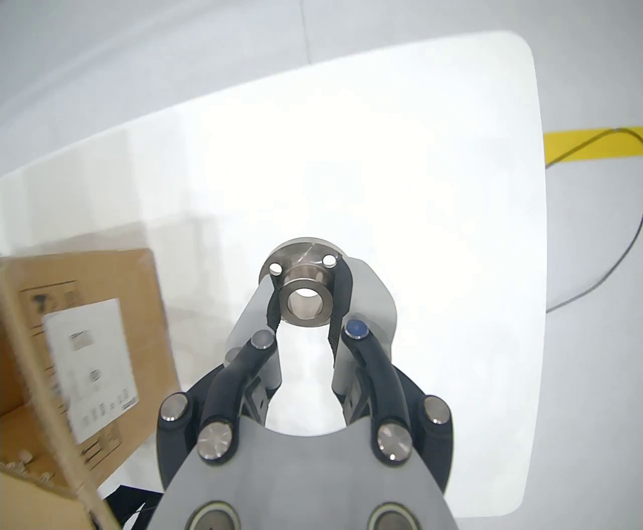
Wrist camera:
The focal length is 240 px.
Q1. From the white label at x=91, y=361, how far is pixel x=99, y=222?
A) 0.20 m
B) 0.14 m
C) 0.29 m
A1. A

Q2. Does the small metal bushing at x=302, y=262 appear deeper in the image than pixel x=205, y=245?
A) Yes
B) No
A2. B

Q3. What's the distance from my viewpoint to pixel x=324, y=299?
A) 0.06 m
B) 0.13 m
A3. B

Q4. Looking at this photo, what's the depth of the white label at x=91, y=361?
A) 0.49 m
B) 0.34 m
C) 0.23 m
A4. C

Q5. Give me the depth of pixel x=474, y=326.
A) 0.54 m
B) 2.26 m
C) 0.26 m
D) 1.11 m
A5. C

